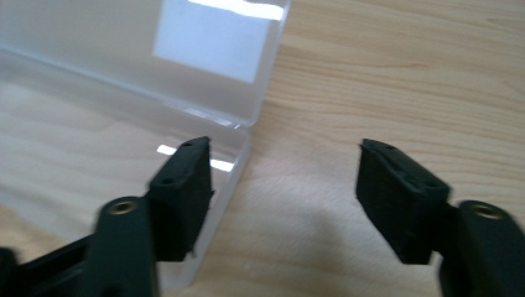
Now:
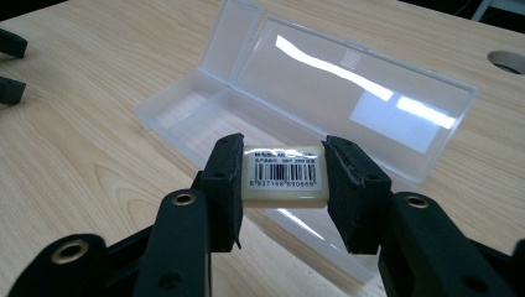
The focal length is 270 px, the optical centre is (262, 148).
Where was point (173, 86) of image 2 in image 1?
out of view
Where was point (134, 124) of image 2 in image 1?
out of view
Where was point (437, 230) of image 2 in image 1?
on the gripper
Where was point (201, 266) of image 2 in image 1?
on the gripper
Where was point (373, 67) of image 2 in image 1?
out of view
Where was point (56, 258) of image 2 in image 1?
on the gripper
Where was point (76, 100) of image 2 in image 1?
out of view
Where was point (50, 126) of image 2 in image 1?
out of view
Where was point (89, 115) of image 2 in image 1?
out of view
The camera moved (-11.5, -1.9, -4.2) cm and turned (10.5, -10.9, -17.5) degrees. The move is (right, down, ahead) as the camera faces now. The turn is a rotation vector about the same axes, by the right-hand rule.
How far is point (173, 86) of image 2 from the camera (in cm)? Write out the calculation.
Match in image 1: out of view, so can't triangulate
Depth ~ 24.5 cm
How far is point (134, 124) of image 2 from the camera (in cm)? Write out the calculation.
Match in image 1: out of view, so can't triangulate
Depth ~ 23.7 cm
